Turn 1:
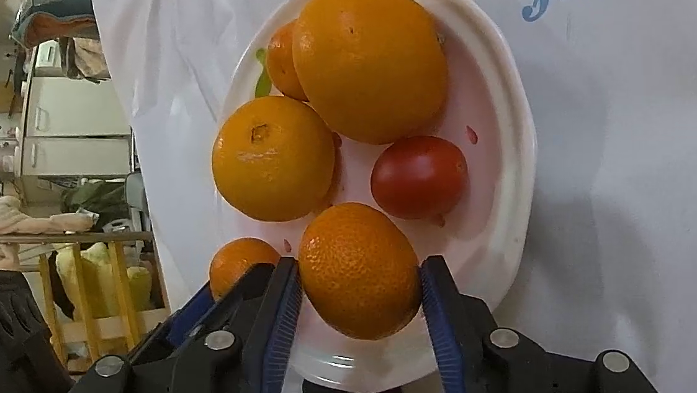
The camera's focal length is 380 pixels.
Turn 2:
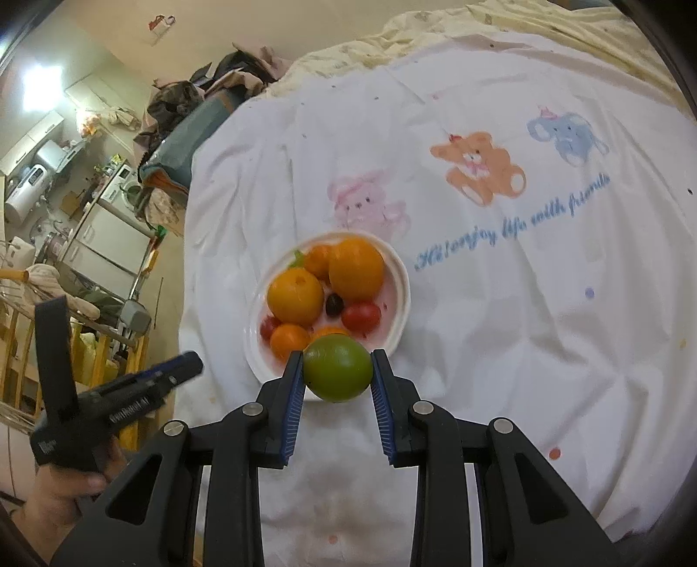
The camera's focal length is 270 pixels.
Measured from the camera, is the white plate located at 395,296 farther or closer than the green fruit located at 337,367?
farther

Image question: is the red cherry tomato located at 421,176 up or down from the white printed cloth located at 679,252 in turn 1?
up

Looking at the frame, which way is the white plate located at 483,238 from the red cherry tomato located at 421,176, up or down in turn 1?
down

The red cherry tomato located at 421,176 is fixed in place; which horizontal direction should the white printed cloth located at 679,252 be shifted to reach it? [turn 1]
left

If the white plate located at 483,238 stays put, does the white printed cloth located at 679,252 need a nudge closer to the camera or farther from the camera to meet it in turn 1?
farther

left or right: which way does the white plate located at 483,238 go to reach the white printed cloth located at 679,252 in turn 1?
right

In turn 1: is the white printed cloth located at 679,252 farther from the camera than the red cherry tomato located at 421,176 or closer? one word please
closer

